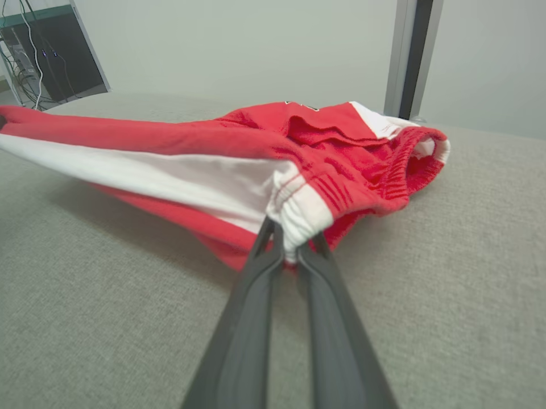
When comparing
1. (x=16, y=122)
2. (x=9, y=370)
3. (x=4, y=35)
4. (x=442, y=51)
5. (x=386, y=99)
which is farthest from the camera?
(x=4, y=35)

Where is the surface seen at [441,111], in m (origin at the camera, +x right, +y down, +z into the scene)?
(0.365, -0.203, 0.570)

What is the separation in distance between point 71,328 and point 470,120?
703mm

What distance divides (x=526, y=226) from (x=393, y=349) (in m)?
0.133

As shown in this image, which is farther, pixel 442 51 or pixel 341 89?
pixel 341 89

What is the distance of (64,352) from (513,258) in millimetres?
263

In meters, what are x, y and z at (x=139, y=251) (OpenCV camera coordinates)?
(-0.091, 0.033, 0.197)

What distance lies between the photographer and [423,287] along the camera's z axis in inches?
5.86

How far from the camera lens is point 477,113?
1.759 feet

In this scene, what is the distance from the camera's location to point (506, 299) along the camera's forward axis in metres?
0.137

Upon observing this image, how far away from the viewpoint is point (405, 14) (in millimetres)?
503

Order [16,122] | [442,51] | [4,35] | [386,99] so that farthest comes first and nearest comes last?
[4,35]
[386,99]
[442,51]
[16,122]

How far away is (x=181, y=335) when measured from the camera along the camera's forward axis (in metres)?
0.151

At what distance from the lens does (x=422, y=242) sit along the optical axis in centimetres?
17.1

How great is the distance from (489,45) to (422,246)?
1.731ft

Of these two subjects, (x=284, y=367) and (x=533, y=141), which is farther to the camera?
(x=533, y=141)

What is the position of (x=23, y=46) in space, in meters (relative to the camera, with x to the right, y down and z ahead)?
(-1.203, -0.760, 1.352)

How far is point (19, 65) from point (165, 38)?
46.02 inches

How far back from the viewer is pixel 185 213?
145mm

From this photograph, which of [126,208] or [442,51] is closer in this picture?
[126,208]

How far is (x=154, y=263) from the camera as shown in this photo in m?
0.188

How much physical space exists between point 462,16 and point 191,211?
0.605m

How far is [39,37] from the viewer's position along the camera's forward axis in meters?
1.369
